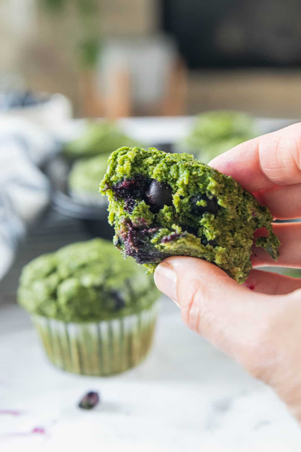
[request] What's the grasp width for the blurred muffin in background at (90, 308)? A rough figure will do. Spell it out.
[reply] seven centimetres
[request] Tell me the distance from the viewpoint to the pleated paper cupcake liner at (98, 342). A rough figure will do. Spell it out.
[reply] thirty-three centimetres
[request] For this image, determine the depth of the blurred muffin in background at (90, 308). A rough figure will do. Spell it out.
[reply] thirty-two centimetres
